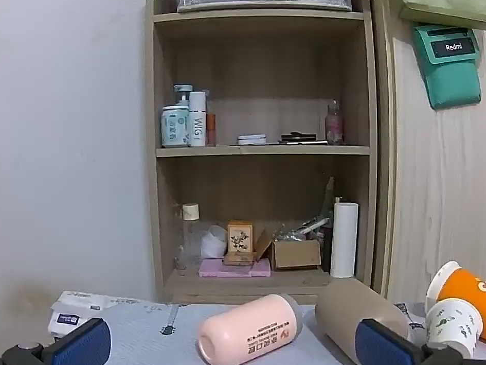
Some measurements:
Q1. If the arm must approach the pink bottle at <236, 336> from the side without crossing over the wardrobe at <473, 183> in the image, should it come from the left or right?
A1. Left

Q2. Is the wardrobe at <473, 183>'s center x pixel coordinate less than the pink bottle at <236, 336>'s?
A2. No

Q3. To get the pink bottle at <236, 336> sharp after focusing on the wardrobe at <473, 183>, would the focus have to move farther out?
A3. No

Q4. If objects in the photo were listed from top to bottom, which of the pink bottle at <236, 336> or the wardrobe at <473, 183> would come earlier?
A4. The wardrobe

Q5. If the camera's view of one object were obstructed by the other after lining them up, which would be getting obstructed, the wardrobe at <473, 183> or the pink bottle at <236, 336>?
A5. The wardrobe

